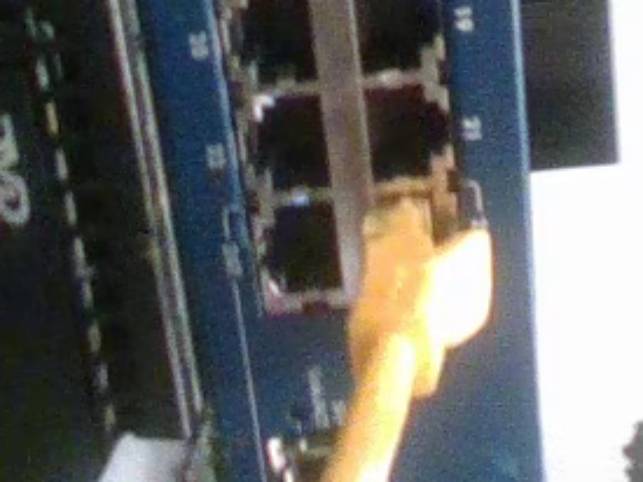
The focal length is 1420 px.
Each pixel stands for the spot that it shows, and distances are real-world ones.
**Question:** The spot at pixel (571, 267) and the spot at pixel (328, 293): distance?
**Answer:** 277.3 cm

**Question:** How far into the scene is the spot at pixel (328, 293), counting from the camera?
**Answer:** 17.9 cm, roughly.

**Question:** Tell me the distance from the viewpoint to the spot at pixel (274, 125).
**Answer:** Its depth is about 17.1 cm.

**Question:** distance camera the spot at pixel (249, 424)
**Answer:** Depth: 18.6 cm.

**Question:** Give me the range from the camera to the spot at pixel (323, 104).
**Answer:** I'd estimate 16.8 cm.

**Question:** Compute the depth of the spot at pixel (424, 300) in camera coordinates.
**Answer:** About 15.1 cm.

